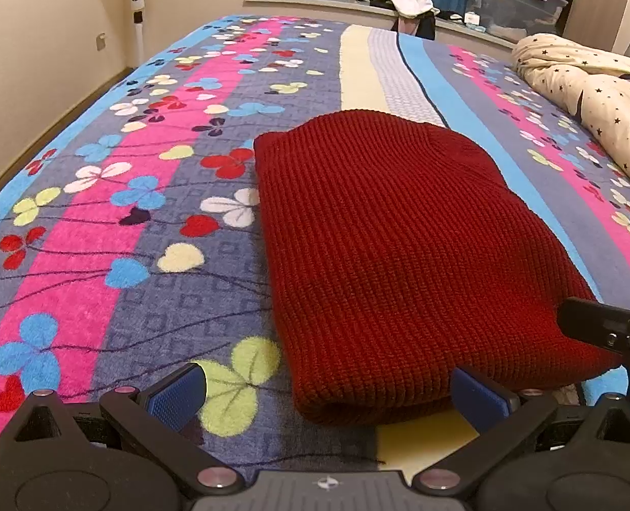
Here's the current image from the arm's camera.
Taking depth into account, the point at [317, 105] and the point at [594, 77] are 38.1 inches apart.
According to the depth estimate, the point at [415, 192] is 10.9 inches from the camera.
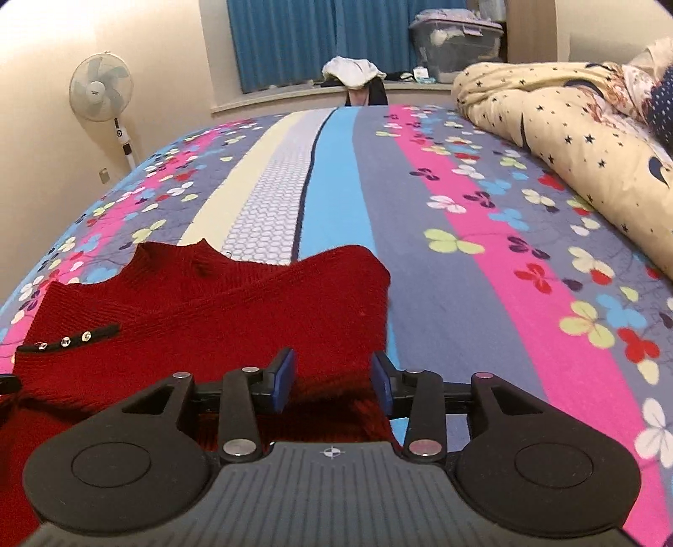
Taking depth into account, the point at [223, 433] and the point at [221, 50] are 92.5 inches apart.
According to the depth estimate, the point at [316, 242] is 16.1 inches from the camera.
